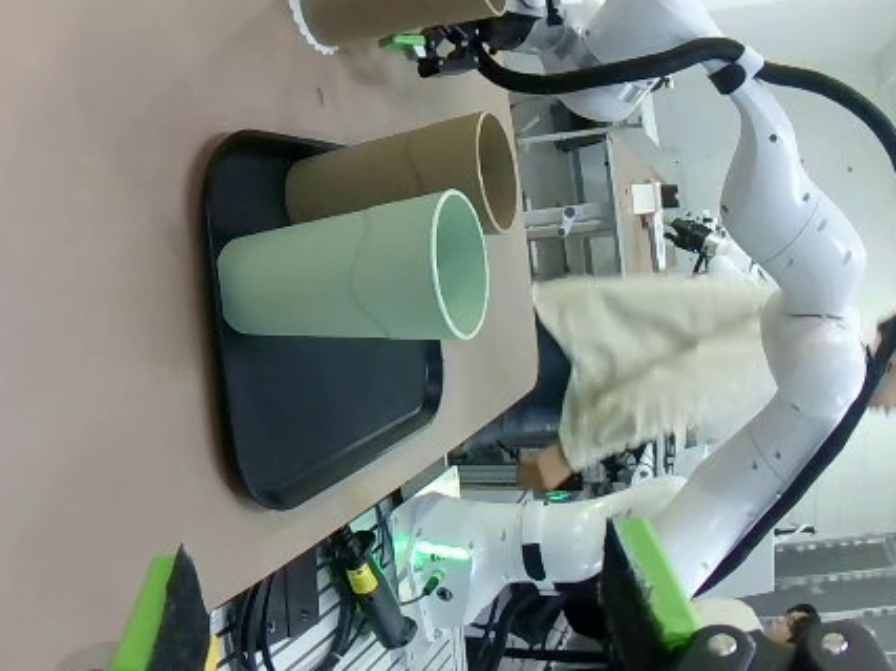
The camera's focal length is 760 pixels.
> Is the pale mint green tumbler too wide for the jaws at an opening of 11 cm? (Y/N)
N
> in the image, relative to the tray at (313, 407), is the tan cup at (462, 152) left or right?
Right
> The tan cup remains still. In the picture, must the pale mint green tumbler travel down or up to get to it?
Up
> Using the tray at (313, 407) as the origin, is the tan cup up or down along the image's vertical axis?
Up
